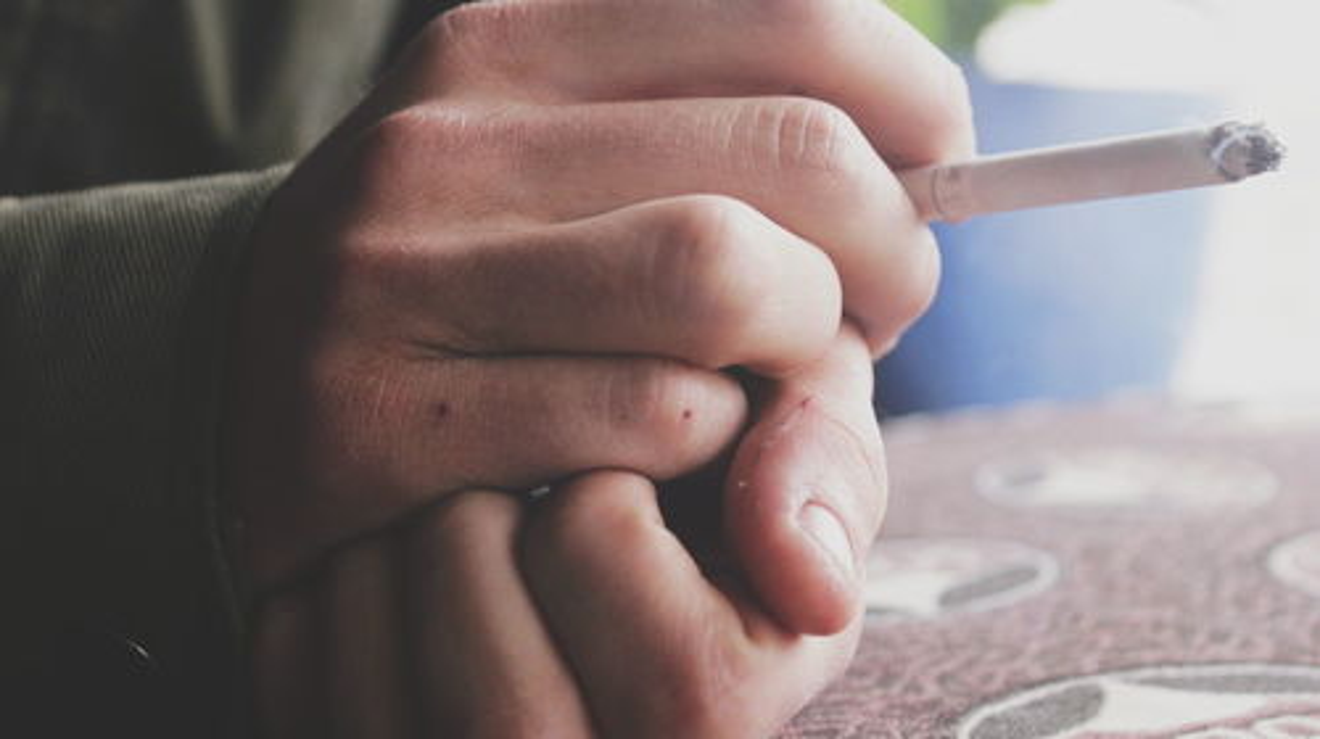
I'm curious how wide the white cigarette paper seen at (1091, 172) is. Answer in a sentence. -> From the image, the width of the white cigarette paper seen at (1091, 172) is estimated at 7 mm.
So how far away from us is the white cigarette paper seen at (1091, 172) in this picture? Answer in a sentence. -> From the viewpoint of this photo, the white cigarette paper seen at (1091, 172) is 277 mm away.
